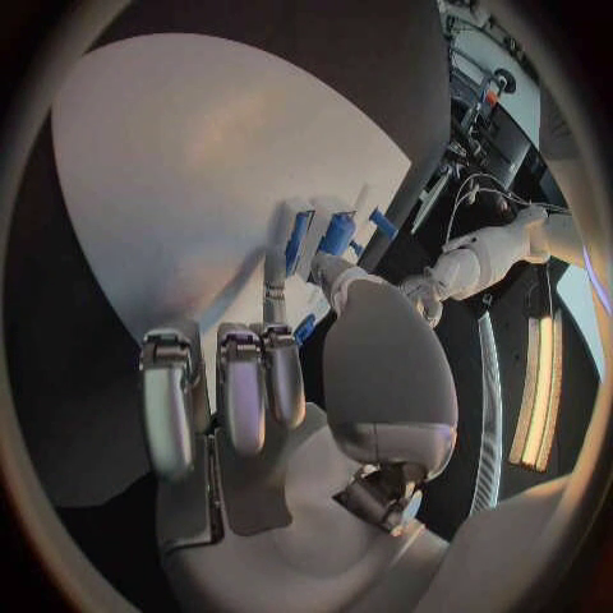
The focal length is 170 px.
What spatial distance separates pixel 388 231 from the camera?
21.5 cm

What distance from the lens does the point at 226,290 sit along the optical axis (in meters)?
0.121

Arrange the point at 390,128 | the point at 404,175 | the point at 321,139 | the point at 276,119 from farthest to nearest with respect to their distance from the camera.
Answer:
the point at 404,175 → the point at 390,128 → the point at 321,139 → the point at 276,119

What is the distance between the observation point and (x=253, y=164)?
0.076 meters

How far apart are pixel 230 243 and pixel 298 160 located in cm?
5.9

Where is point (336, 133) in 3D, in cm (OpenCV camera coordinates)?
(2.4, -9.8, 9.6)

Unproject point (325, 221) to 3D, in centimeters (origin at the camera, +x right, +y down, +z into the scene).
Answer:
(1.8, -5.3, 12.6)

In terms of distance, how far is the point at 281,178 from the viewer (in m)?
0.094

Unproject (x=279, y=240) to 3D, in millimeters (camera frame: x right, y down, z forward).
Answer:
(-18, -41, 128)

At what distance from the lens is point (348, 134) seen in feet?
0.337

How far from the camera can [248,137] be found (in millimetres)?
64

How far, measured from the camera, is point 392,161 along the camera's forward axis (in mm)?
176

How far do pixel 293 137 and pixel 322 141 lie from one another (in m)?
0.026

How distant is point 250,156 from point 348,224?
9.0 cm

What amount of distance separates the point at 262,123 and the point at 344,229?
88 mm

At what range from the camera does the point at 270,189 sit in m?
0.094

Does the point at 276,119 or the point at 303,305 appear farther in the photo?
the point at 303,305

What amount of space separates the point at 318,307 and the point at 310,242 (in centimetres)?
22.7

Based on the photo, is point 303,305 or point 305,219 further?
point 303,305

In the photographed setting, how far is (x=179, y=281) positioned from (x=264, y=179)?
68mm

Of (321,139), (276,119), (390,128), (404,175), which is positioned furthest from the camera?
(404,175)

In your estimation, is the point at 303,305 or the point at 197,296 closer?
the point at 197,296

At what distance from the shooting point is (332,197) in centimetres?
14.2
